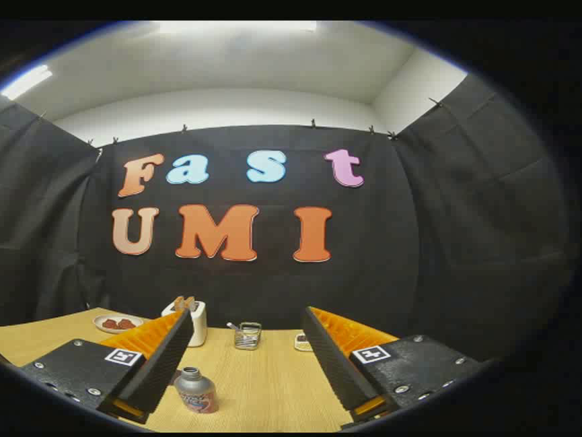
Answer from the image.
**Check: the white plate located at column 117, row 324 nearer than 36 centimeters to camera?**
No

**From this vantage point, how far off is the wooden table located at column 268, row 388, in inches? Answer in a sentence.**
From the viewpoint of this photo, the wooden table located at column 268, row 388 is 14.7 inches away.

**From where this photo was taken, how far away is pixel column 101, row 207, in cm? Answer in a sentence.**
Pixel column 101, row 207 sits 83.1 centimeters from the camera.

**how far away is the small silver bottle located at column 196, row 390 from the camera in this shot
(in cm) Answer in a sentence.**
The estimated depth of the small silver bottle located at column 196, row 390 from the camera is 22.9 centimeters.

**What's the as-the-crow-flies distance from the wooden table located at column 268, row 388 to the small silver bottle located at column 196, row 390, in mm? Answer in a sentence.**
The distance from the wooden table located at column 268, row 388 to the small silver bottle located at column 196, row 390 is 228 millimeters.

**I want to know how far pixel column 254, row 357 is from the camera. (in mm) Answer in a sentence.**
Pixel column 254, row 357 appears at a camera distance of 546 millimeters.

